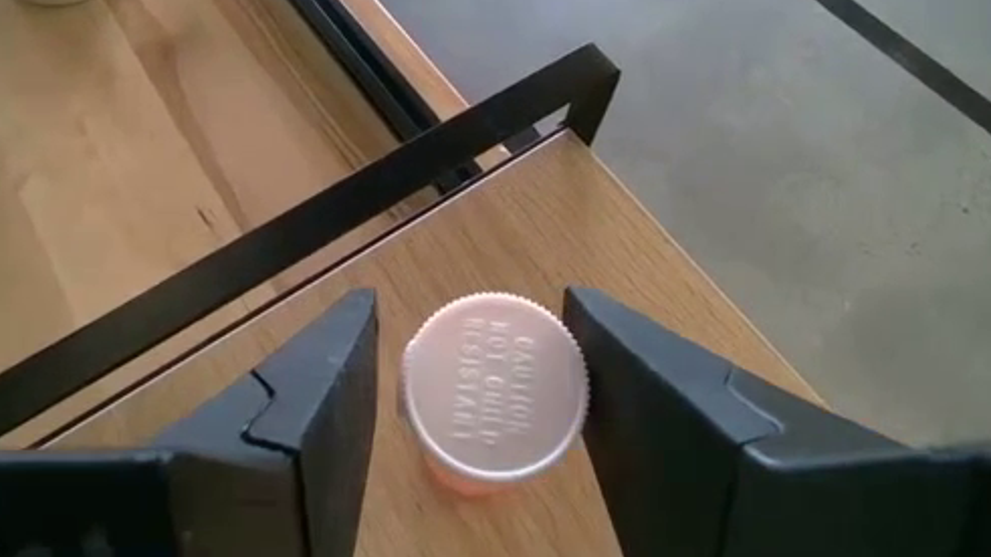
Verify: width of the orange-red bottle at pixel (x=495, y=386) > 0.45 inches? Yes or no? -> Yes
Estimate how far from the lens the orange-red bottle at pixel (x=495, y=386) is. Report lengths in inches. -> 3.5 inches
